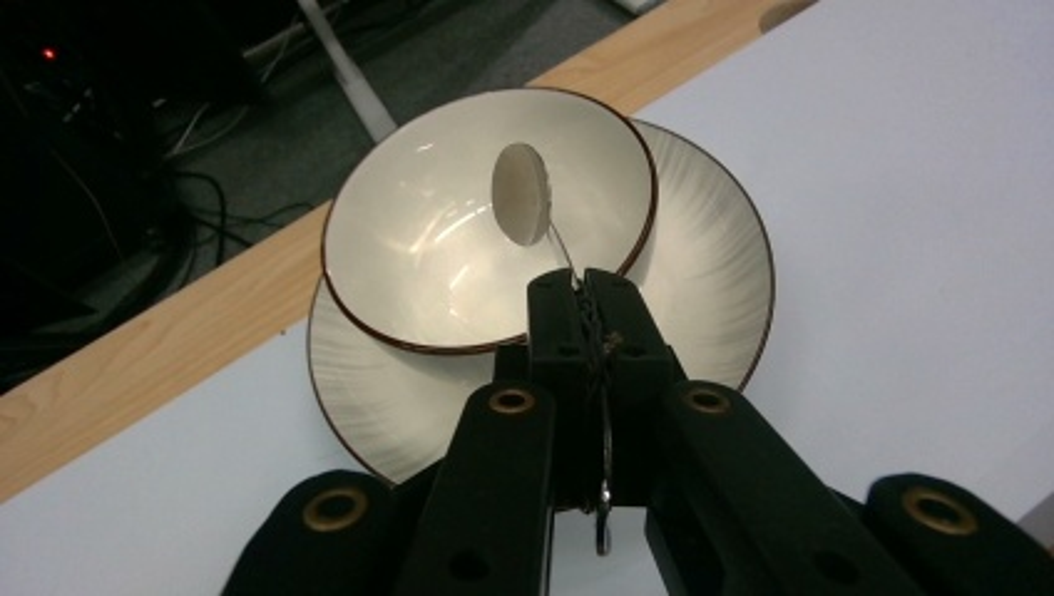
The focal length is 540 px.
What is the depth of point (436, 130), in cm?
20.9
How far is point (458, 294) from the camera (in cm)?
21.9
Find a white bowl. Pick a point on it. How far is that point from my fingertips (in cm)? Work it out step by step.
Where the fingertips would meet: pixel (573, 334), depth ≈ 11.4 cm
White bowl: pixel (428, 274), depth ≈ 21.5 cm
Forward = object depth - fingertip depth = 21.5 - 11.4 = 10.1 cm
Right of the fingertips ≈ -4.9 cm
Down from the fingertips ≈ -1.7 cm
Total distance = √(forward² + right² + down²) = √(10.1² + (-4.9)² + (-1.7)²) = 11.4 cm
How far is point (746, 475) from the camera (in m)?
0.060
